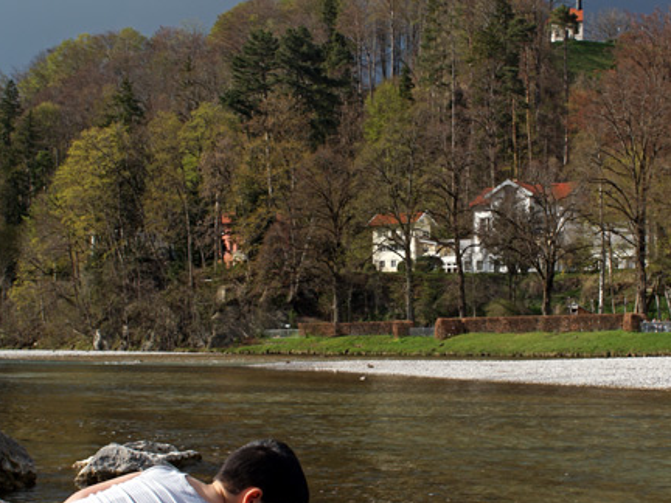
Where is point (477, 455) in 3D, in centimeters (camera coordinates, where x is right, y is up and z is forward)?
(230, -330, 1436)

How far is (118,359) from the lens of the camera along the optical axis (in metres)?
57.2

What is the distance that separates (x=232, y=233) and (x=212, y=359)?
20.4m

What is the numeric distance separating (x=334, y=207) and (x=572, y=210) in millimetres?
17779

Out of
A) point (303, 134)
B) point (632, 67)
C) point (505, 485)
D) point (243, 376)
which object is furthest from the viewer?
point (303, 134)

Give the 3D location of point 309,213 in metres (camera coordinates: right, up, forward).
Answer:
(-1.92, 2.88, 68.61)

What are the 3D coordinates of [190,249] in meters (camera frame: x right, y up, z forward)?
(-11.50, 0.17, 72.34)

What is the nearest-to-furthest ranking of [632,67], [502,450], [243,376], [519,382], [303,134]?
[502,450]
[519,382]
[243,376]
[632,67]
[303,134]

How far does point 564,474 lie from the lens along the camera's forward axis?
40.8ft

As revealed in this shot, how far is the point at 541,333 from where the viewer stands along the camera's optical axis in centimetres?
4924

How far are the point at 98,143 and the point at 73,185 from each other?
398 centimetres

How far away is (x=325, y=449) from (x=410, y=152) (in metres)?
52.2

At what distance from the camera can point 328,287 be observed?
238 ft

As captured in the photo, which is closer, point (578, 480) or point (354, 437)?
point (578, 480)

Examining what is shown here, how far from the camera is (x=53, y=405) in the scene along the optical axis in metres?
24.6

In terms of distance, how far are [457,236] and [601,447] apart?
46399 millimetres

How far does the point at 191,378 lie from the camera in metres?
37.1

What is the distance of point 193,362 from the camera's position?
52.2 m

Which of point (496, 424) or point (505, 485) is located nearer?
point (505, 485)

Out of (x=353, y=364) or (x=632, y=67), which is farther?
(x=632, y=67)

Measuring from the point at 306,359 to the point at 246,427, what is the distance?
33.5 meters

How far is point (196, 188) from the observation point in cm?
7726

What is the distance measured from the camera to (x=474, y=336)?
52.2 metres
